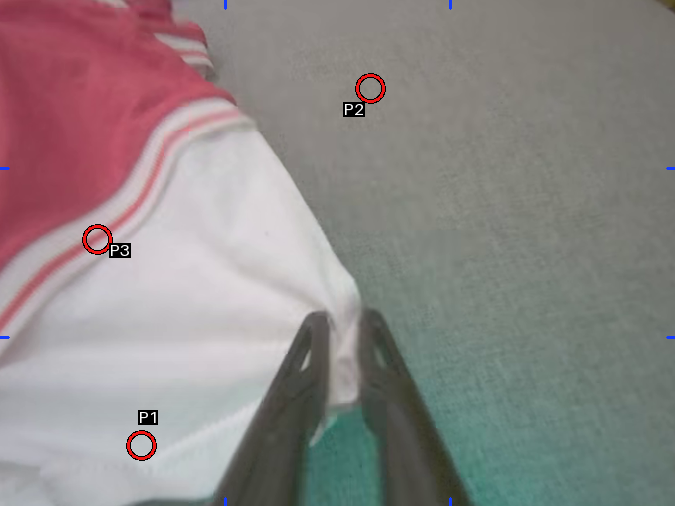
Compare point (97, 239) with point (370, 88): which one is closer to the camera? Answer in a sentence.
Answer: In this photo, of point (97, 239) and point (370, 88), the one closer to the camera is point (97, 239).
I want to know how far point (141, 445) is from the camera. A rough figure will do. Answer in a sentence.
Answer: Seen from the camera, point (141, 445) lies at a depth of 10 centimetres.
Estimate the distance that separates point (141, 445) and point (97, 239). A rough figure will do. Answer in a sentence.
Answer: In the real scene, point (141, 445) and point (97, 239) are separated by 7 centimetres, point to point.
